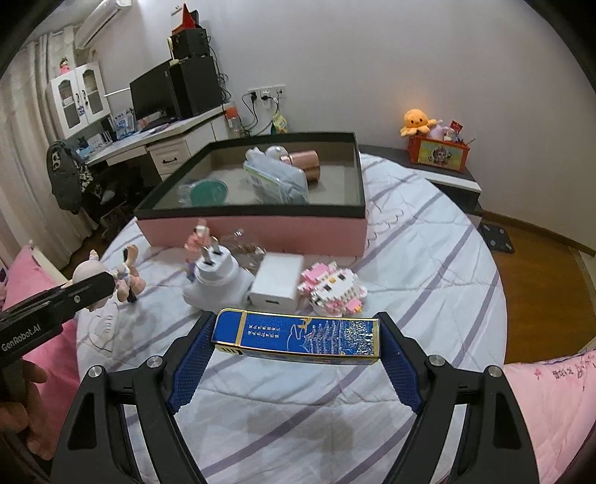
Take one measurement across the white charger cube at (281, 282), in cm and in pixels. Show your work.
Real size ≈ 3.8 cm
Edge pixels: (254, 279), (297, 285)
Size in pixels = √((297 − 254)² + (285 − 279)²) = 43 px
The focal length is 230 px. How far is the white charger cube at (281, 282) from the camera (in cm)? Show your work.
Distance from the camera = focal length × real size / size in pixels = 230 × 3.8 / 43 = 20.3 cm
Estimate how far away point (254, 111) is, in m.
1.245
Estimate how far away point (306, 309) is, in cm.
19.0
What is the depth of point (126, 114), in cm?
138.1
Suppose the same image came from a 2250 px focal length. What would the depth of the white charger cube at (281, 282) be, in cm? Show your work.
Distance from the camera = focal length × real size / size in pixels = 2250 × 3.8 / 43 = 198.8 cm
